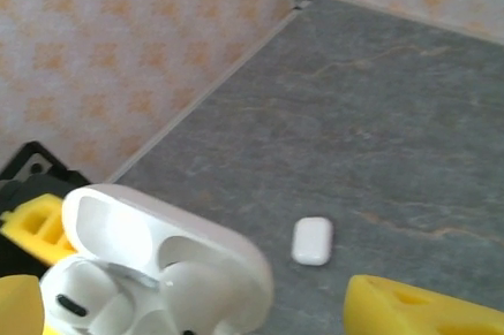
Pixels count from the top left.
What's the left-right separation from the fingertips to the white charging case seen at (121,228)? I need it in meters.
left 0.018m
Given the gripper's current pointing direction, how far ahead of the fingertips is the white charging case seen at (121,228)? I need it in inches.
about 0.9in
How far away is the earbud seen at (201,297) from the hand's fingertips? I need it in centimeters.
about 0.7cm
